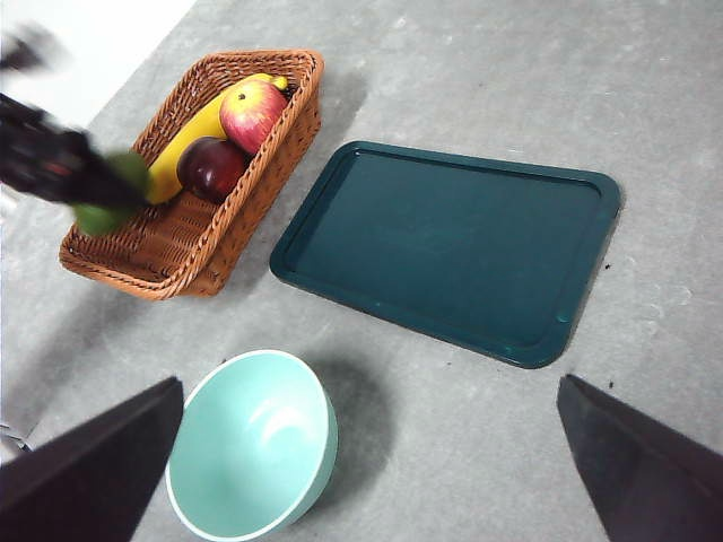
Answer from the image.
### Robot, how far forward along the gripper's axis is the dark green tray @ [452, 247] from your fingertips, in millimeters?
about 281 mm

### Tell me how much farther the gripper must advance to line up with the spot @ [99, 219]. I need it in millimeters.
about 322 mm

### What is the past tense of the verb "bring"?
Brought

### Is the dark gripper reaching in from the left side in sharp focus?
No, it looks blurry compared with the tray and the tabletop.

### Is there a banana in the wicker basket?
Yes, there is

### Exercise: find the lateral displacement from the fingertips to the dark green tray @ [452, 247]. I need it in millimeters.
right: 65 mm

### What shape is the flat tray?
Rectangle with rounded corners

